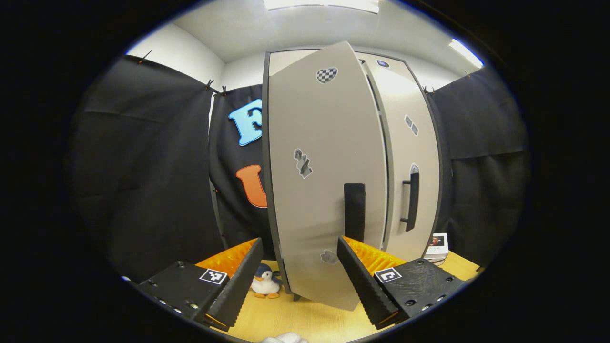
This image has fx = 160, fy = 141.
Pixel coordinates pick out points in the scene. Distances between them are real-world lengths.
The distance from the spot at pixel <249, 117> to the spot at pixel <395, 271> is 111 cm.
The z-distance from the camera to the spot at pixel <242, 124> is 94 cm.
The z-distance from the camera to the spot at pixel <249, 117> is 95 cm.
The spot at pixel <235, 173> is at a depth of 92 cm.
From the lens, the spot at pixel <177, 185> is about 63 cm away.
